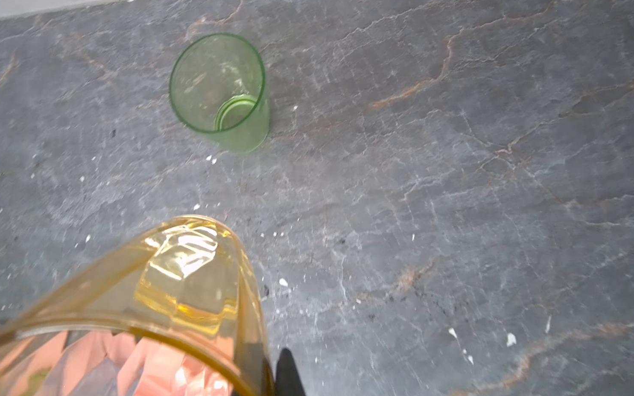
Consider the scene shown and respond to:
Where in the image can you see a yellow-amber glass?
[144, 317]

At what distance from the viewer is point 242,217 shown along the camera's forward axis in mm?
302

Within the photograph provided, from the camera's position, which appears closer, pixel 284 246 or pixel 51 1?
pixel 284 246

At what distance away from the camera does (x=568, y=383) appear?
284 millimetres

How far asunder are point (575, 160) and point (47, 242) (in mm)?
565

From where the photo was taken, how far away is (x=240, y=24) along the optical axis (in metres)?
0.34

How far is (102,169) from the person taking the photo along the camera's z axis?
309mm

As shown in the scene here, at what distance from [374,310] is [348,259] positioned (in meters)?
0.05

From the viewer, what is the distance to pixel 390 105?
320 mm

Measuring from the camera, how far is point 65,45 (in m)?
0.33

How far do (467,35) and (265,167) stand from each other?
0.818ft

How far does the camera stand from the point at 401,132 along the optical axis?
31.5 cm

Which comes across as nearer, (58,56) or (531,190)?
(531,190)

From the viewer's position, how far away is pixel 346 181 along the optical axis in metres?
0.31

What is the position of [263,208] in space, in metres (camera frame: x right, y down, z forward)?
(-0.060, 0.011, 0.303)

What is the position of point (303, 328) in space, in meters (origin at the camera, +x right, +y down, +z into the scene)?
(-0.016, 0.122, 0.287)

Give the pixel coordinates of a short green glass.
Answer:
(220,91)

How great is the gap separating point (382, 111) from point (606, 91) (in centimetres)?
20.1

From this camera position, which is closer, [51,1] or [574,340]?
[574,340]
